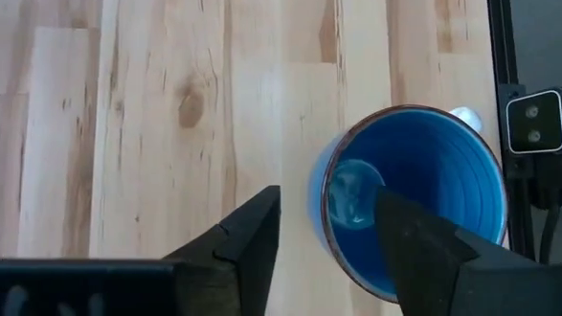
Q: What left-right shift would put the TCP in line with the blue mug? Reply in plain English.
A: The TCP must translate sideways to align with the blue mug, by 5.4 cm to the right.
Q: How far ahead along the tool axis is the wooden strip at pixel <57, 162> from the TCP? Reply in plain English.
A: In the pointing direction, the distance still to close between the jaws and the wooden strip at pixel <57, 162> is 9.8 cm.
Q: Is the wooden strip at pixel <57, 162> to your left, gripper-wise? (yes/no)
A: Yes
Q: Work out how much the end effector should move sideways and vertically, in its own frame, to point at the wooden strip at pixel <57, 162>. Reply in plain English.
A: To line the gripper up with the wooden strip at pixel <57, 162> in its own frame, it should move 18.0 cm to the left and 2.7 cm down.
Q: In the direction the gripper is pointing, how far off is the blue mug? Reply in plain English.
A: Only counting the approach direction, the blue mug is forward of the fingertip plane by 7.5 cm.
